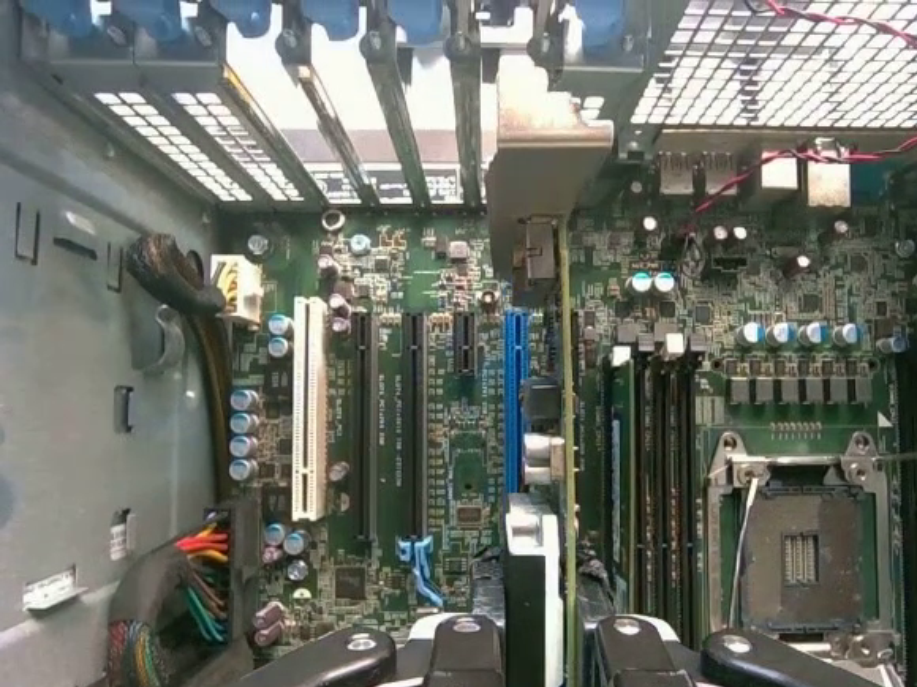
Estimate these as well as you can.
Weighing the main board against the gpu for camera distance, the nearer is the gpu.
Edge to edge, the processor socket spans 7.9 cm.
